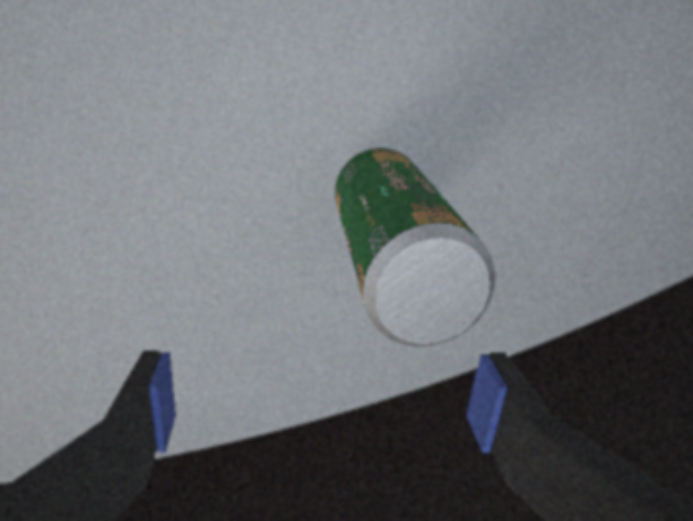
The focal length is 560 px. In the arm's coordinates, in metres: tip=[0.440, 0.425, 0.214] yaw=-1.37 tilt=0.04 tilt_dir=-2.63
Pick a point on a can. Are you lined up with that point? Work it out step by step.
Can: pixel (411, 250)
Going straight down, the gripper lands at: (299, 157)
Gap right in the image ≈ 0.037 m
Gap up in the image ≈ 0.000 m
Image right, in the arm's axes = (cos(yaw), sin(yaw)) = (cos(-1.37), sin(-1.37)) = (0.199, -0.980)
Image up, in the arm's axes = (-sin(yaw), cos(yaw)) = (0.980, 0.199)
Move = gap right × image right + gap up × image up = 0.037 × (0.199, -0.980) + 0.000 × (0.980, 0.199) = (0.007, -0.036) m
Goal = tip + move = (0.440, 0.425) + (0.007, -0.036) = (0.447, 0.389) m
Length of the move = √(0.007² + (-0.036)²) = 0.037 m
Lined up (within 0.02 m)? 0.037 ≥ 0.02, so no
